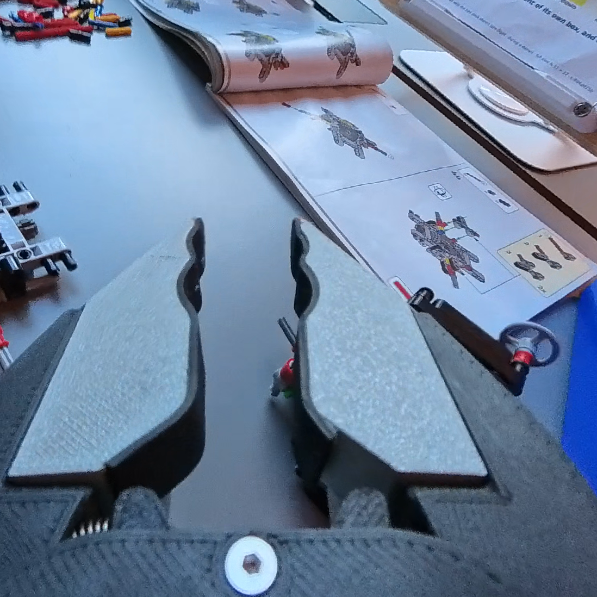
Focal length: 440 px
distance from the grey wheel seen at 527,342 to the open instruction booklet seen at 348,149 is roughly 19.7 cm
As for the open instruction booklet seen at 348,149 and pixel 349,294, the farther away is the open instruction booklet seen at 348,149.
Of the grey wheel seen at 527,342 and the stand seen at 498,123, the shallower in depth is the grey wheel.
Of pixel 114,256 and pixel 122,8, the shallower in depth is pixel 114,256.
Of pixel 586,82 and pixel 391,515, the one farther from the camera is pixel 586,82.
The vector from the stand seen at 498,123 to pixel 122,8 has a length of 39.8 cm.
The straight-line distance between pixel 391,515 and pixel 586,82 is 42.5 cm.
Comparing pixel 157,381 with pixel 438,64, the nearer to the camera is pixel 157,381.
